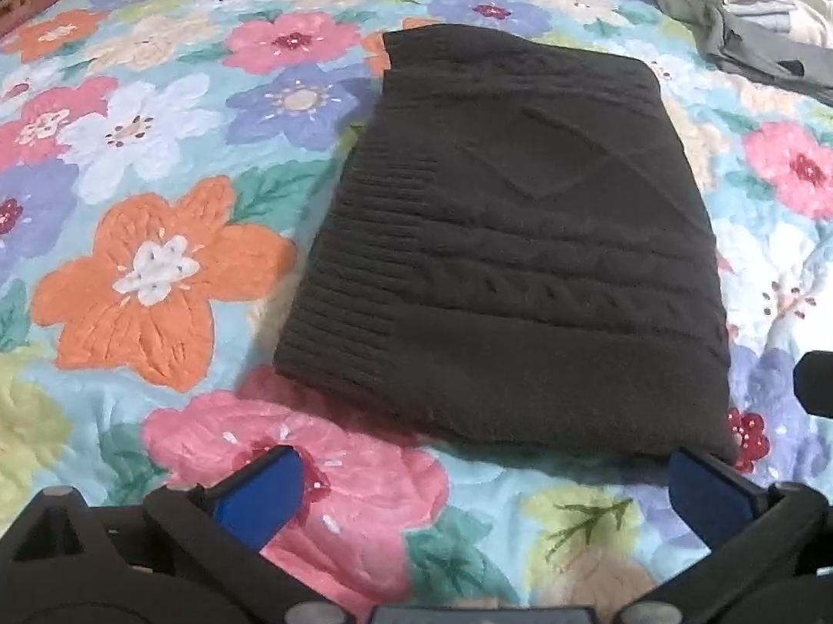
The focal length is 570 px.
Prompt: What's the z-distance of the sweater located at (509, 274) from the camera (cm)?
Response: 31

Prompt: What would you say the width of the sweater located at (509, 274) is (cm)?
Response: 23

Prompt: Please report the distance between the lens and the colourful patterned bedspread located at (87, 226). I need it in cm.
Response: 36

